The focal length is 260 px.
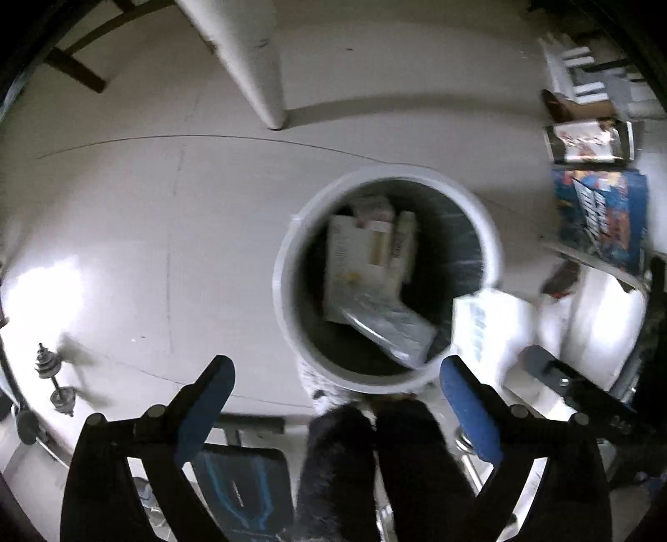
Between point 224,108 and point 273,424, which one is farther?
point 273,424

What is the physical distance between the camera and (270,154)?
42.0cm

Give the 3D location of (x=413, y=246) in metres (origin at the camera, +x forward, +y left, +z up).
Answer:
(0.342, -0.106, 0.051)

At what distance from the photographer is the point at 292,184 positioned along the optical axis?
1.451 ft

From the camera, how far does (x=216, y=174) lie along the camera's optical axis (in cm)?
41.7

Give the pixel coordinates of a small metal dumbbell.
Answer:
(51, 373)

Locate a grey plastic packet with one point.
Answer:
(392, 323)

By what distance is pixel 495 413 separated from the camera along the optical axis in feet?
0.219

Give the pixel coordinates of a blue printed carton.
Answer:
[600, 217]

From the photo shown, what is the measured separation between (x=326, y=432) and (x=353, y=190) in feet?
1.378

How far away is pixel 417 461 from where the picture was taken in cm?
34.3

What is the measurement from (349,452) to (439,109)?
706 millimetres

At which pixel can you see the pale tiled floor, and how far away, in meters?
(138, 217), 0.412 meters

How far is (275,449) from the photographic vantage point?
1.853 feet

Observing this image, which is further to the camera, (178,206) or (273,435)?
(273,435)

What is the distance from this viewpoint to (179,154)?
15.44 inches

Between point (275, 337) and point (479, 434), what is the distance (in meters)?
0.494

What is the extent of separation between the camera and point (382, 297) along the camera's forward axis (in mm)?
305

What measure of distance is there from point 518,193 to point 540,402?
2.774 feet

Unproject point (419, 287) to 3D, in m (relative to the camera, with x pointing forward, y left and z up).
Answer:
(0.386, -0.129, -0.006)

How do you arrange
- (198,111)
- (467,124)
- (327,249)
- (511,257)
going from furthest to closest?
(511,257) > (467,124) > (198,111) > (327,249)
